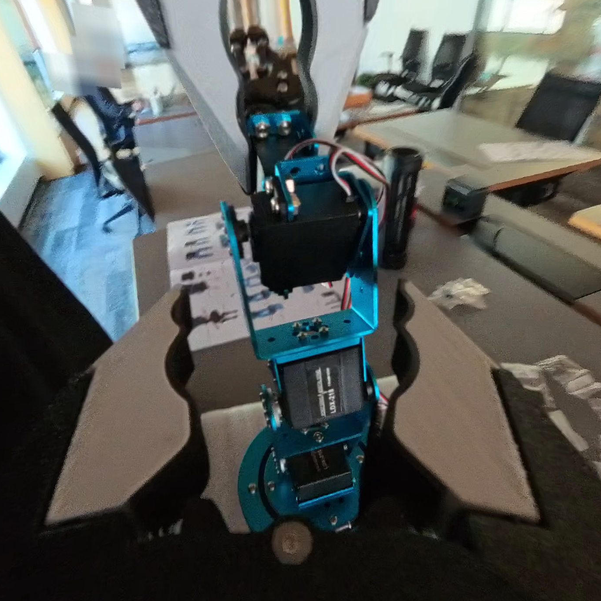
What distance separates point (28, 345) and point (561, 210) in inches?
142.89

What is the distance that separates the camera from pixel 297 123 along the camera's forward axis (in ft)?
0.506

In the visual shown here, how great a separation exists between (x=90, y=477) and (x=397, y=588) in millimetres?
54

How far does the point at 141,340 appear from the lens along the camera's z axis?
0.097 m

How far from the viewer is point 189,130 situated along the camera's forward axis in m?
3.024

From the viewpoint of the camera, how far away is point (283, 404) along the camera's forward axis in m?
0.167

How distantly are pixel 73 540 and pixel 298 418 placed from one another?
123mm

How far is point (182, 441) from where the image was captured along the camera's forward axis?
0.069m

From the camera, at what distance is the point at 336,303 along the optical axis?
0.538 m

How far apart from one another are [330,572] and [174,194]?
1898 millimetres

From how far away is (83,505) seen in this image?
0.190 feet

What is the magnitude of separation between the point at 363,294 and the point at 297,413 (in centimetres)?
6.6

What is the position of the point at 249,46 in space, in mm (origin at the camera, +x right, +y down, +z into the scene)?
(-28, -137, 199)

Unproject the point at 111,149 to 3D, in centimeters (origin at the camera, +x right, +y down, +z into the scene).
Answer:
(-170.7, -133.5, 320.5)

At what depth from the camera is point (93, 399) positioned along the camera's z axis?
0.256 feet

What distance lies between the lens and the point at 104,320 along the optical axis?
2.216 meters

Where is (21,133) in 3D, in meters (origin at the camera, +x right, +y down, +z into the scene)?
(-3.092, -1.820, 3.936)
